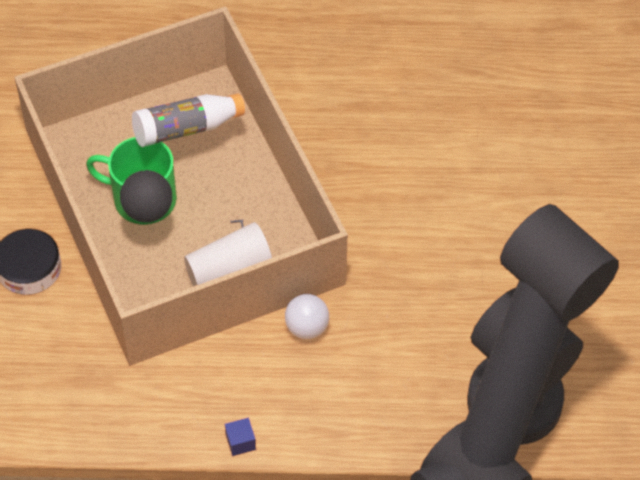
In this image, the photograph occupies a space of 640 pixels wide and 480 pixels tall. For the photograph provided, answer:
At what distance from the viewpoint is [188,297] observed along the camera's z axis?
226.4 centimetres

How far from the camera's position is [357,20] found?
2.64 metres

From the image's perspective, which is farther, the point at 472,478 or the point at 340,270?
the point at 340,270

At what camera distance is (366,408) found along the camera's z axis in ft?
7.58

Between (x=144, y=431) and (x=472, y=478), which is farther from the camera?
(x=144, y=431)

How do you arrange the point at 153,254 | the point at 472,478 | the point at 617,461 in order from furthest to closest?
the point at 153,254 > the point at 617,461 > the point at 472,478

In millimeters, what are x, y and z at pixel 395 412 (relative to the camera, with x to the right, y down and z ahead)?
(94, 215, 2306)

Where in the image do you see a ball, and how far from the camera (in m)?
[307, 316], 2.318 m

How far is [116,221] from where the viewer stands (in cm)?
245.3

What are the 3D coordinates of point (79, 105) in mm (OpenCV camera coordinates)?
(-328, -183, 2529)

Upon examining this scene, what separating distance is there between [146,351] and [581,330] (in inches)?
21.83

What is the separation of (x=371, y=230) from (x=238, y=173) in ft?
0.65

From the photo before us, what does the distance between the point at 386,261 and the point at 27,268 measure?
18.29 inches

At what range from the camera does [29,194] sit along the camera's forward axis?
247.8cm

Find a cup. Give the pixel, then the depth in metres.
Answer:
[227, 255], 2.350 metres

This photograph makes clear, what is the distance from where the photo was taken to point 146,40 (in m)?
2.48

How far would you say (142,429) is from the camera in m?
2.29

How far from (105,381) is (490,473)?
1.683ft

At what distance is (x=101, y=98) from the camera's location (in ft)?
8.32
